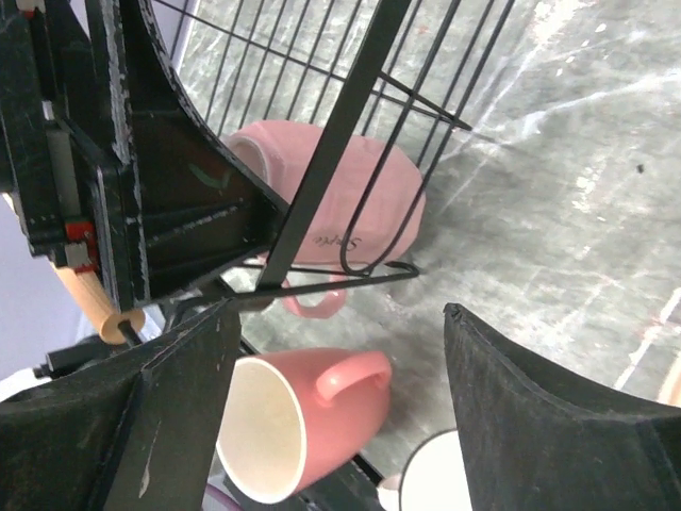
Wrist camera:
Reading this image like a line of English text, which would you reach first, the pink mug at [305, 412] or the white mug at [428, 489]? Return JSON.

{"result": "the pink mug"}

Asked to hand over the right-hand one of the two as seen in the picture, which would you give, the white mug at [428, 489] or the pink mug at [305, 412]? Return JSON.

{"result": "the white mug"}

